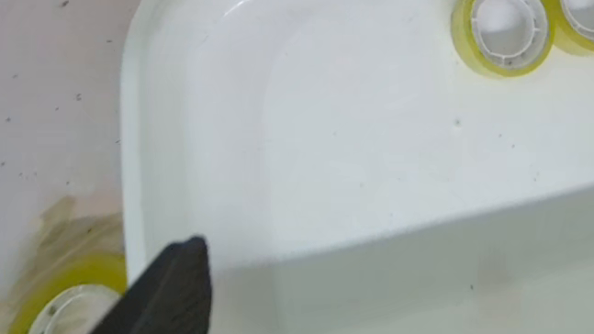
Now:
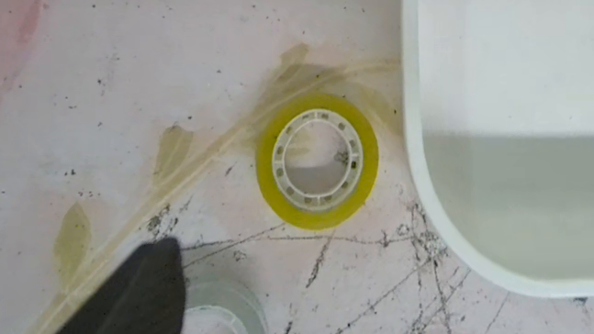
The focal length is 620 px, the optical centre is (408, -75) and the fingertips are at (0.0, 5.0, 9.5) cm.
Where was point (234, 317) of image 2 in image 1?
out of view
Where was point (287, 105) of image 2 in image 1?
[53, 275]
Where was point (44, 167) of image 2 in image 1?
out of view
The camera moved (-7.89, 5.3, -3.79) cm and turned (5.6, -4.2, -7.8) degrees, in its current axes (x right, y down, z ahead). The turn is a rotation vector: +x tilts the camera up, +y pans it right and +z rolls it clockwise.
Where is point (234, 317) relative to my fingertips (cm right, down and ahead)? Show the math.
Match in image 1: out of view, so can't triangulate
Depth by eye ≈ 22.4 cm
Right of the camera ≈ -6.3 cm
Down from the camera ≈ 13.3 cm
Offset = (right, down, depth) - fingertips = (-6.3, 13.3, 22.4) - (0.0, 5.0, 9.5) = (-6.3, 8.3, 12.9) cm
Would the fingertips close on that exact spot? no
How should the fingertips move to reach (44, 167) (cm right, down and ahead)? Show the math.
Match in image 1: out of view, so can't triangulate
Depth by eye ≈ 24.0 cm
Right of the camera ≈ -14.1 cm
Down from the camera ≈ 8.8 cm
Offset = (right, down, depth) - fingertips = (-14.1, 8.8, 24.0) - (0.0, 5.0, 9.5) = (-14.1, 3.8, 14.5) cm
Would the fingertips close on that exact spot? no
